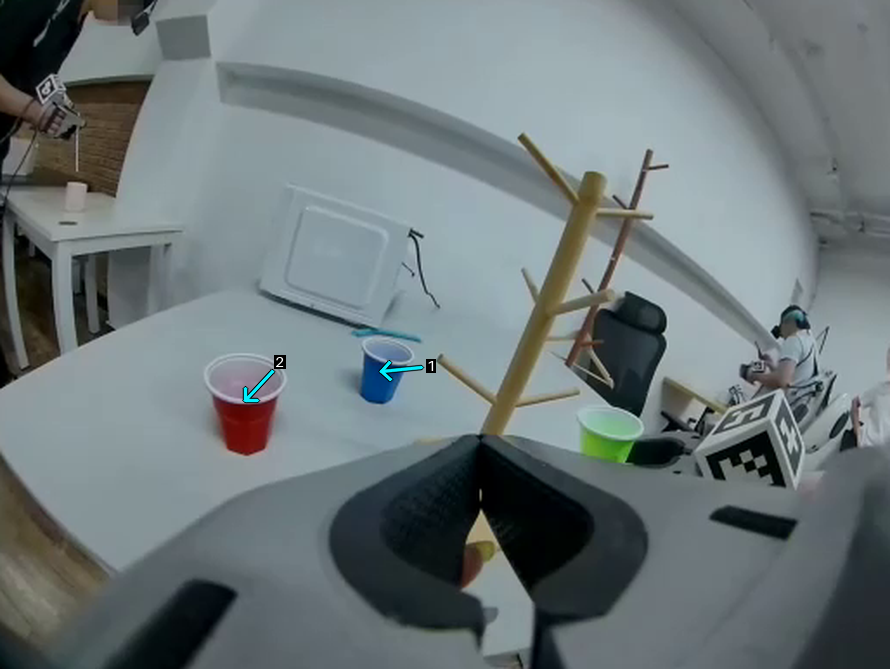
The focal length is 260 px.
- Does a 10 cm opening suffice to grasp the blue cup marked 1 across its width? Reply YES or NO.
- YES.
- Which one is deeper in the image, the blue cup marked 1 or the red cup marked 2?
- The blue cup.
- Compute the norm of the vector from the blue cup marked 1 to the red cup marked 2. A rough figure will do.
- Approximately 18 cm.
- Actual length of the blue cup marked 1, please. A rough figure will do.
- Approximately 10 cm.
